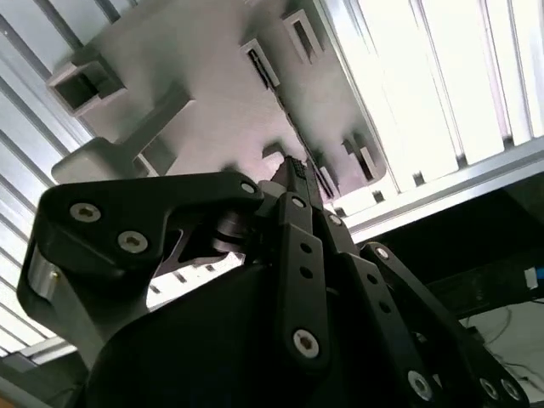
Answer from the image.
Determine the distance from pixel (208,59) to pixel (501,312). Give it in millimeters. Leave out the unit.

1767

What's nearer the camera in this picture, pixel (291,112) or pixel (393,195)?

pixel (291,112)

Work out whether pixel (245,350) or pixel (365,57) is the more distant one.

pixel (365,57)

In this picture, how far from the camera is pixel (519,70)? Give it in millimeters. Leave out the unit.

258

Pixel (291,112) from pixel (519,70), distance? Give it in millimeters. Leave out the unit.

180

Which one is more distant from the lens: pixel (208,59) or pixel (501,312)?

pixel (501,312)

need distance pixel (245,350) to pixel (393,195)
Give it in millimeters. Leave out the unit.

286

